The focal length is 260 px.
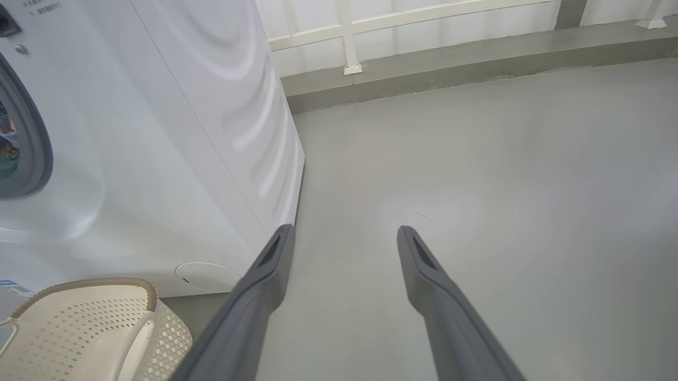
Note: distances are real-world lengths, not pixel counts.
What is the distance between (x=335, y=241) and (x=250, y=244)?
0.528ft

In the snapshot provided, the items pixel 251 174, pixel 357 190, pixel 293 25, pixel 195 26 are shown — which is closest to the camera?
pixel 195 26

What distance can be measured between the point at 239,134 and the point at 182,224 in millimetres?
116

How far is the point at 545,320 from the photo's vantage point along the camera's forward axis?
0.981ft

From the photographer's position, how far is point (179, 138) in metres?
0.21

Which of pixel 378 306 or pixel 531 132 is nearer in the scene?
pixel 378 306

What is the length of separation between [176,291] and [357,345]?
28.0cm

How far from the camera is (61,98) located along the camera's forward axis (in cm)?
17.9

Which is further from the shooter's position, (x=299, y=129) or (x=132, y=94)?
(x=299, y=129)

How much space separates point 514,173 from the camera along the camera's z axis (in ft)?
1.49

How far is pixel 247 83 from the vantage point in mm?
333

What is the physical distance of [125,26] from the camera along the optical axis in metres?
0.17

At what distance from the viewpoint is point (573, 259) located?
0.34 m

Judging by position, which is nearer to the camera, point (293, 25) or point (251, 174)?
point (251, 174)

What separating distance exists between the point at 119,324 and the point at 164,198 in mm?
281

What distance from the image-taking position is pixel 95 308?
13.64 inches

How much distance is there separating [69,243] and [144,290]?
0.337 feet

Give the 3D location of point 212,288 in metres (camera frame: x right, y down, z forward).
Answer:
(-0.185, 0.148, 0.378)

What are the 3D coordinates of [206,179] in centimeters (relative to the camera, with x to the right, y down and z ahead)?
(-12.1, -0.8, 23.7)

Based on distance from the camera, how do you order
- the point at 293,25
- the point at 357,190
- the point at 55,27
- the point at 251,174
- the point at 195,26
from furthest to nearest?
1. the point at 293,25
2. the point at 357,190
3. the point at 251,174
4. the point at 195,26
5. the point at 55,27

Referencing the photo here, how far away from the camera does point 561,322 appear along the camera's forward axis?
0.29 m

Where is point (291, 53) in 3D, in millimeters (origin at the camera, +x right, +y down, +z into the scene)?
(-132, -389, 737)

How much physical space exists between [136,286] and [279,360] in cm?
19.9
